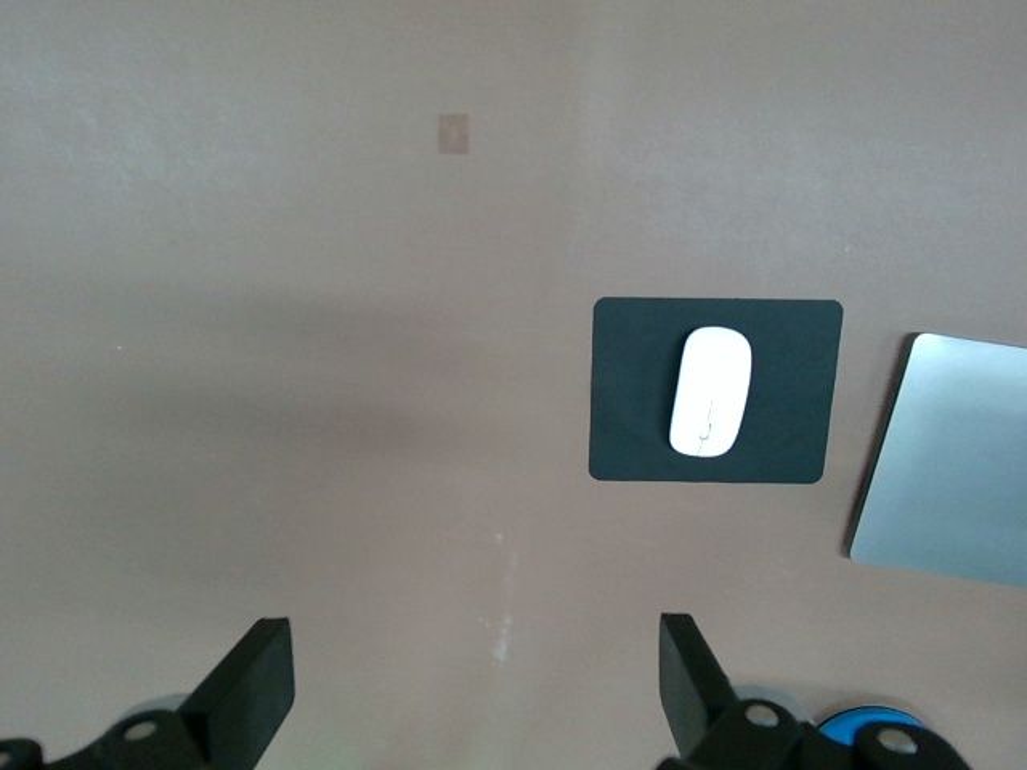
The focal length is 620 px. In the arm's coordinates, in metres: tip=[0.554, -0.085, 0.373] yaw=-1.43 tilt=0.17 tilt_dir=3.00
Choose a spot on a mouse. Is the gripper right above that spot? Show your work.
Mouse: at (714, 372)
Going straight down, the gripper lands at: (527, 351)
Error right in the picture ≈ 0.158 m
Error up in the picture ≈ -0.017 m
Picture right, in the arm's axes = (cos(yaw), sin(yaw)) = (cos(-1.43), sin(-1.43)) = (0.140, -0.990)
Picture up, in the arm's axes = (-sin(yaw), cos(yaw)) = (0.990, 0.140)
Move = error right × picture right + error up × picture up = 0.158 × (0.140, -0.990) + (-0.017) × (0.990, 0.140) = (0.005, -0.159) m
Goal = tip + move = (0.554, -0.085) + (0.005, -0.159) = (0.559, -0.244) m
Length of the move = √(0.005² + (-0.159)²) = 0.159 m
Lined up (within 0.02 m)? 0.159 ≥ 0.02, so no
